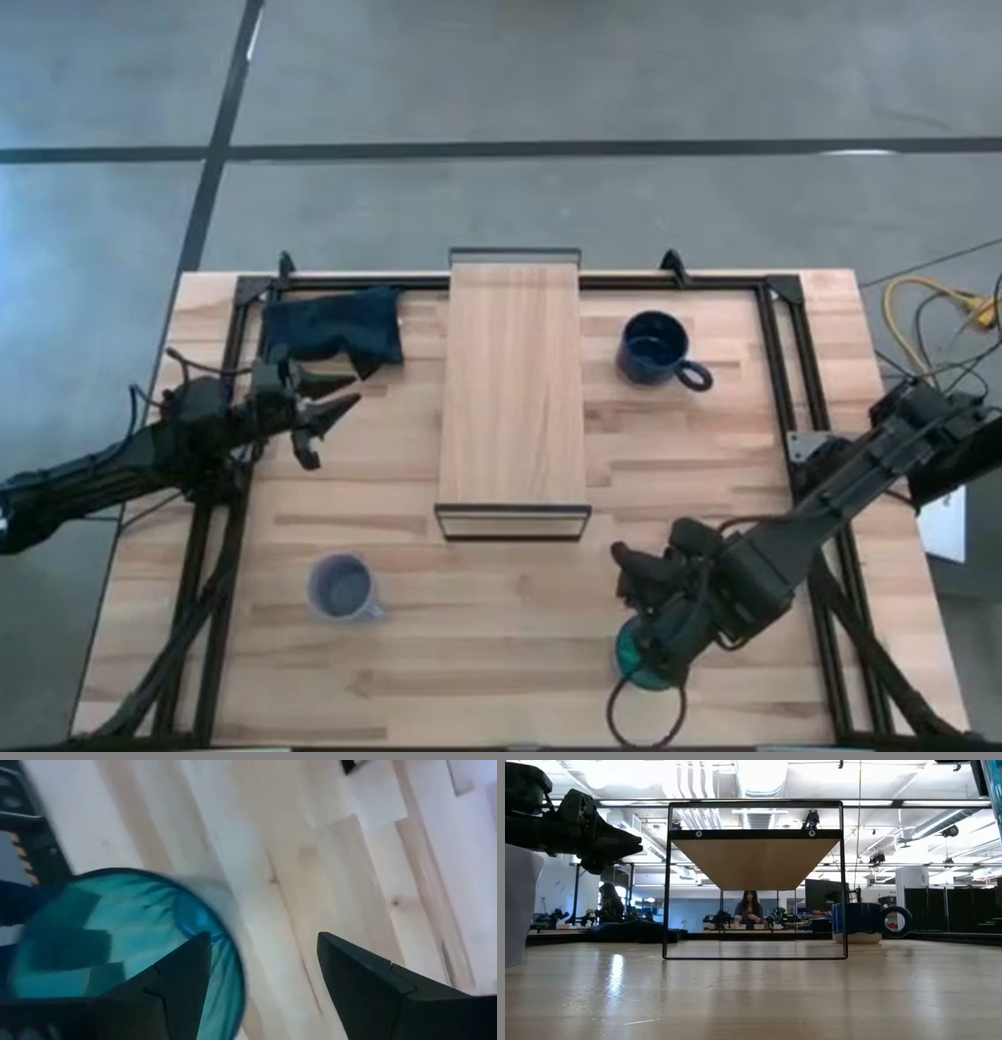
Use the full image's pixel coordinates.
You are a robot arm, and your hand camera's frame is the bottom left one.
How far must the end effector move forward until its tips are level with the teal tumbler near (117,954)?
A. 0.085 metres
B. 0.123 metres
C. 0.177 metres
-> B.
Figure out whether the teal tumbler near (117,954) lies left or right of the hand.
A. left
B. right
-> A.
